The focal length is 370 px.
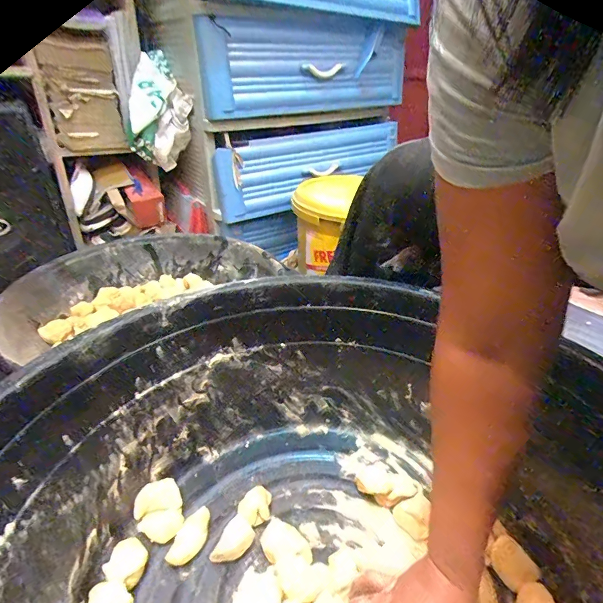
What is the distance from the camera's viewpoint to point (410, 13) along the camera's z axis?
3.055ft

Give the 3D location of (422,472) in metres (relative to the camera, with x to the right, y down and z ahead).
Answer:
(0.188, 0.267, 0.586)

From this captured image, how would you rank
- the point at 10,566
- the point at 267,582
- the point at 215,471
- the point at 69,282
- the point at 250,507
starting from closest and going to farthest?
the point at 10,566, the point at 267,582, the point at 250,507, the point at 215,471, the point at 69,282

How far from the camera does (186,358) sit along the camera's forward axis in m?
0.549

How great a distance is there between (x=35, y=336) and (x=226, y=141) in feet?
1.871

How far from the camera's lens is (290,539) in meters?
0.489

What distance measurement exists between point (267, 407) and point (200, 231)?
542mm

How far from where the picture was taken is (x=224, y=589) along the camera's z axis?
45.0cm

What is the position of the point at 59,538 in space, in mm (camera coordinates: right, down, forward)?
(-265, 260, 410)

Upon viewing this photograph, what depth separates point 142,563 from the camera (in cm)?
45.5

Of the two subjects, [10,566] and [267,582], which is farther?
[267,582]

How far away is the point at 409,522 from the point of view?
0.505 m

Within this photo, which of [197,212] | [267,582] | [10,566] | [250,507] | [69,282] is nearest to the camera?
[10,566]

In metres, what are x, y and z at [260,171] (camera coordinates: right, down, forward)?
(-0.102, -0.318, 0.920)

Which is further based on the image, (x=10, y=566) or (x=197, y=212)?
(x=197, y=212)

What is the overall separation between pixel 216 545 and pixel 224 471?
125mm

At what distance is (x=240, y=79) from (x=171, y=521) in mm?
800

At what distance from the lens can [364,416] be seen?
64.1 cm

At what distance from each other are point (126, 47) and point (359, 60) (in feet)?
1.755

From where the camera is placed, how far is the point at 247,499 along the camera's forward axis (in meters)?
0.521

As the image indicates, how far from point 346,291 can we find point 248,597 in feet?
1.367

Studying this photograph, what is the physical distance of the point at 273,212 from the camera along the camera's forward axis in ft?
3.247

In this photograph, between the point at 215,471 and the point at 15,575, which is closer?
the point at 15,575
